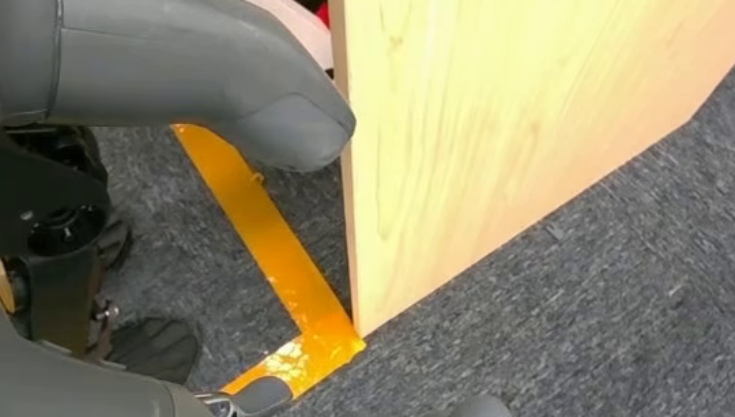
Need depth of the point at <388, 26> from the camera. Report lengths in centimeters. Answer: Approximately 29.4 cm.
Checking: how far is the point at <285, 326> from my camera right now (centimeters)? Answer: Approximately 73.3 cm.
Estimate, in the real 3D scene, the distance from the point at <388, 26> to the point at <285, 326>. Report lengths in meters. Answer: Approximately 0.513 m.
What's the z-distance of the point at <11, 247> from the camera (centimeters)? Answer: Approximately 34.7 cm.
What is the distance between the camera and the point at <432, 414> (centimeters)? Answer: Approximately 68.6 cm.
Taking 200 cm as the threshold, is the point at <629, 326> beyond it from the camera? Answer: No.
